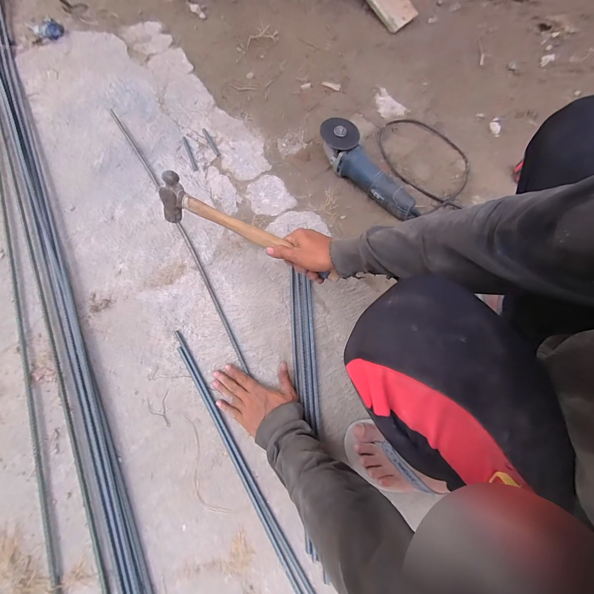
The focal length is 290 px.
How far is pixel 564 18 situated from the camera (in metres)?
1.024

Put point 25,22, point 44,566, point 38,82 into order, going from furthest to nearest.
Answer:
point 25,22
point 38,82
point 44,566

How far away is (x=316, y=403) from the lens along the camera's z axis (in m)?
0.566

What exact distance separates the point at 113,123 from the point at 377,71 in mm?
785

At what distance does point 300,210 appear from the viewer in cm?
71.1

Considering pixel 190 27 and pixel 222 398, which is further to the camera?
pixel 190 27

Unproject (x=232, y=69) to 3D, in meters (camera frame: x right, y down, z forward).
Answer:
(-0.196, -0.694, 0.882)

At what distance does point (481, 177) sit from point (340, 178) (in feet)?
1.269

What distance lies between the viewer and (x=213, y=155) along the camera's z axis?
764mm

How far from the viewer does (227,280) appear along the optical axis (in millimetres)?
649

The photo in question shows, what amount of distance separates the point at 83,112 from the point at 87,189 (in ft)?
0.859

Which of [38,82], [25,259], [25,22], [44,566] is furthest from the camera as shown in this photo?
[25,22]

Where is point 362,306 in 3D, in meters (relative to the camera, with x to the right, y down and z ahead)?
(0.145, 0.022, 0.638)

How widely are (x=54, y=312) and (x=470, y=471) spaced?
76.3cm

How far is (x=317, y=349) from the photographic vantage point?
60.5cm

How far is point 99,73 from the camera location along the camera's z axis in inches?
33.40

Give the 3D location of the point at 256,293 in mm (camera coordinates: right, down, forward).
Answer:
(-89, -8, 642)

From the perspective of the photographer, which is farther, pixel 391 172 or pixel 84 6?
pixel 84 6

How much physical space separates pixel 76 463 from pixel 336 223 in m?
0.716

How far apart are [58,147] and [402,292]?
3.159ft

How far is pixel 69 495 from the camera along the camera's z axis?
516 millimetres

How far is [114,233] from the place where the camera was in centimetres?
68.3
